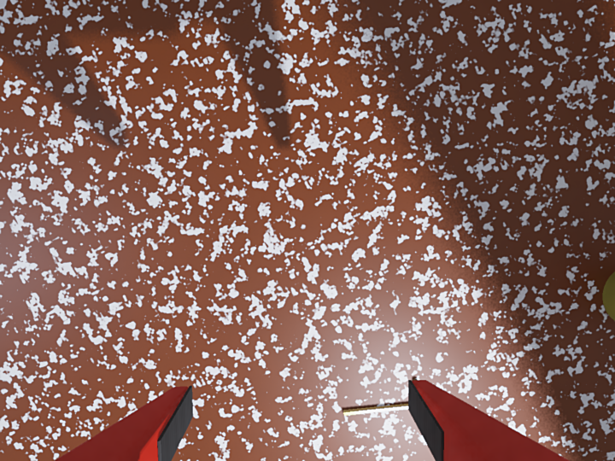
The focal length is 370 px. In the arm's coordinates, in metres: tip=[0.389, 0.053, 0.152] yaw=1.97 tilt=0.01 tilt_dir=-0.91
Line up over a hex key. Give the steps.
Hex key: at (376, 409)
Where the gripper would land: (302, 302)
Offset right in the image ≈ 0.049 m
Offset up in the image ≈ -0.074 m
Image right, in the arm's axes = (cos(yaw), sin(yaw)) = (cos(1.97), sin(1.97)) = (-0.389, 0.921)
Image up, in the arm's axes = (-sin(yaw), cos(yaw)) = (-0.921, -0.389)
Move = offset right × image right + offset up × image up = 0.049 × (-0.389, 0.921) + (-0.074) × (-0.921, -0.389) = (0.049, 0.074) m
Target = tip + move = (0.389, 0.053) + (0.049, 0.074) = (0.438, 0.127) m
Distance to move = √(0.049² + 0.074²) = 0.089 m
Lined up already (within 0.02 m)? 0.089 ≥ 0.02, so no
